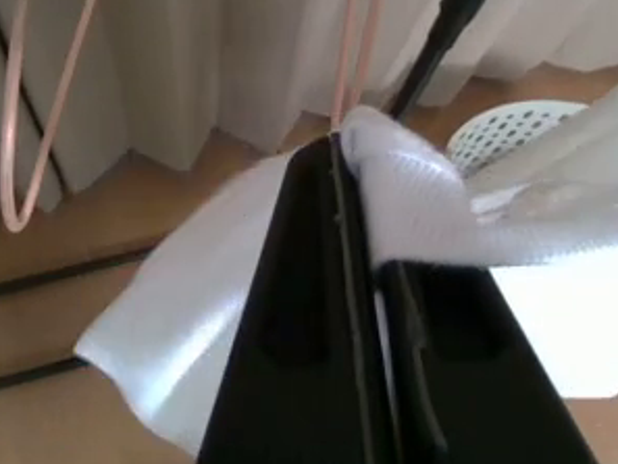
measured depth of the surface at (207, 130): 50.4 inches.
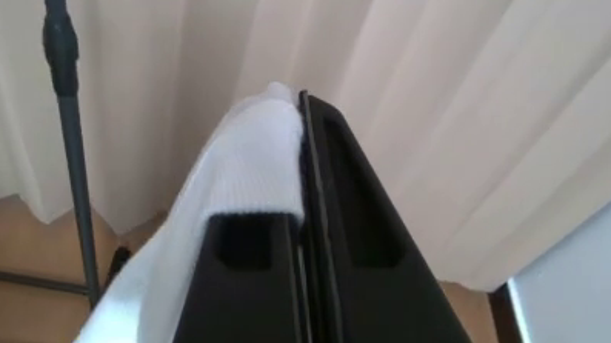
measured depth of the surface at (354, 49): 30.6 inches.
